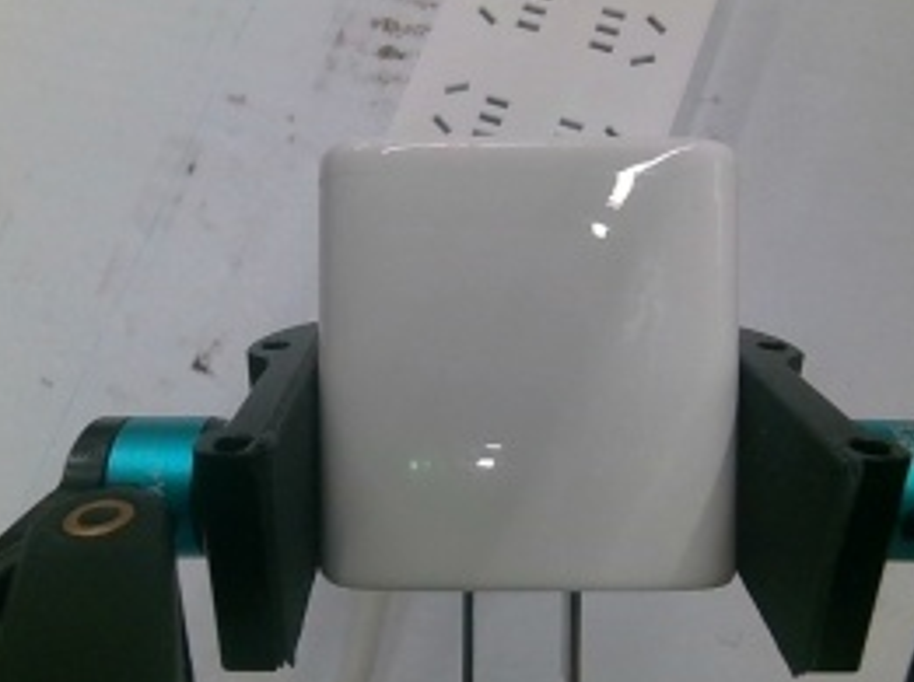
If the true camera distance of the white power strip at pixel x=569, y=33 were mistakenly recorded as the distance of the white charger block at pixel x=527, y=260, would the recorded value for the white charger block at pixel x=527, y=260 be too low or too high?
too high
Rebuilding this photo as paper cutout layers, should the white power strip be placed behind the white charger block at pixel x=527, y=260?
yes
